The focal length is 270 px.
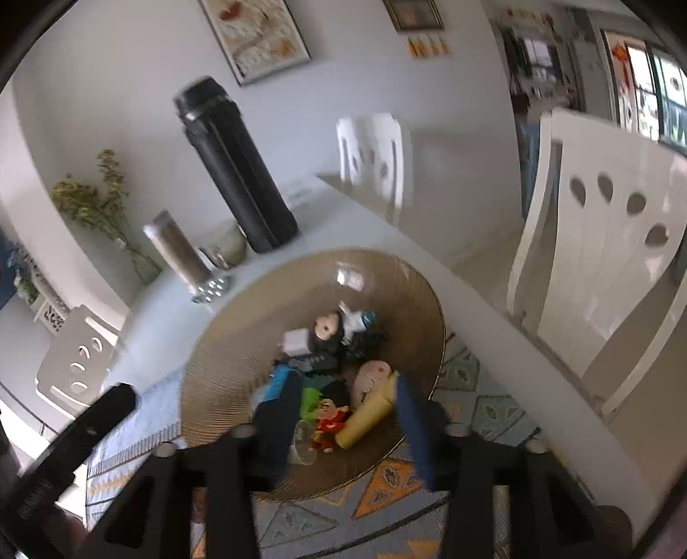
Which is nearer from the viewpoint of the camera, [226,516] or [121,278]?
[226,516]

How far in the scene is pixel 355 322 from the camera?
0.27 meters

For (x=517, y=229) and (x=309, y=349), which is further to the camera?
(x=517, y=229)

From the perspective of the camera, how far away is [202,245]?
1.772ft

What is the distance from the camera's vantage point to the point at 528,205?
1427mm

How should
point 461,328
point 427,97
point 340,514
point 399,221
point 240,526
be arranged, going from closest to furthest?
point 240,526
point 340,514
point 461,328
point 399,221
point 427,97

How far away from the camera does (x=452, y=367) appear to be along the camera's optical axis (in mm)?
233

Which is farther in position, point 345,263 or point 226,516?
point 345,263

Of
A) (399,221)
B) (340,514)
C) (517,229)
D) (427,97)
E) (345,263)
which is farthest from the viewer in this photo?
(517,229)

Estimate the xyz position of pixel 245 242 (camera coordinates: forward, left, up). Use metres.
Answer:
(0.567, 0.213, 0.083)

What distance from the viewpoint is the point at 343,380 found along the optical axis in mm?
243

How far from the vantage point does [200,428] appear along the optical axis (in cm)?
20.5

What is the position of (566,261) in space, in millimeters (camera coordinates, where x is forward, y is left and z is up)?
(389, -419, 47)

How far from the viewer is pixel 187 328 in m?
0.46

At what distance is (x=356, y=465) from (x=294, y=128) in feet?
3.15

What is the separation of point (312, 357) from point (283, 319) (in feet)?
0.23

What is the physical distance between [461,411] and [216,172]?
515 millimetres

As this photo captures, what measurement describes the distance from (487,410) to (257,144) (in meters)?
0.95

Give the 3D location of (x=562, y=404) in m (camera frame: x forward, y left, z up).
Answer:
(0.159, -0.189, -0.101)

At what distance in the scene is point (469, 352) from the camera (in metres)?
0.24

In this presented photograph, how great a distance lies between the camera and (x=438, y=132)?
3.274 feet

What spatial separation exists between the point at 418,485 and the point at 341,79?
1077 millimetres

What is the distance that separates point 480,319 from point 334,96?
0.90 meters
